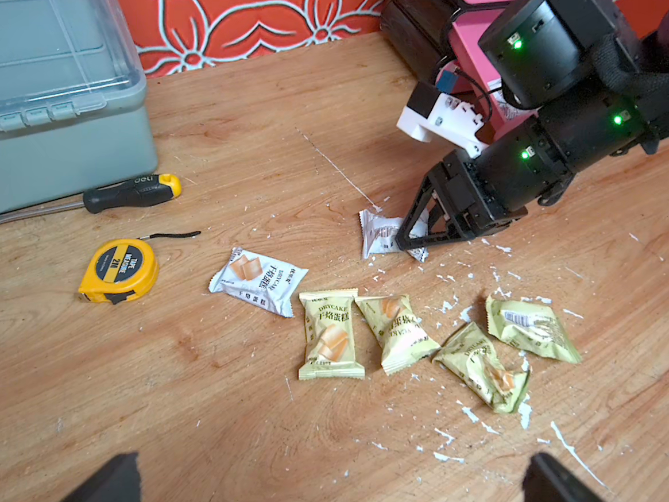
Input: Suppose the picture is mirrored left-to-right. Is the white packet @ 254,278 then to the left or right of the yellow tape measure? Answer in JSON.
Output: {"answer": "left"}
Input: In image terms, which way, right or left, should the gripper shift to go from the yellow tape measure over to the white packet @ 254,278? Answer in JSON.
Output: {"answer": "right"}
